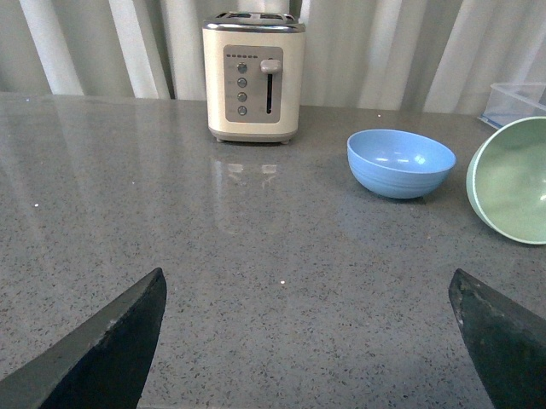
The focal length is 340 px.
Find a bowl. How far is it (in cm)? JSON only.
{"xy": [410, 153], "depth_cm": 48.1}
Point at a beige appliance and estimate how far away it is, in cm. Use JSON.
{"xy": [252, 48], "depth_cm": 47.5}
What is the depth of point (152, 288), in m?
0.089
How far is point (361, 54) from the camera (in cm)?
73.4
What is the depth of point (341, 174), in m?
0.489
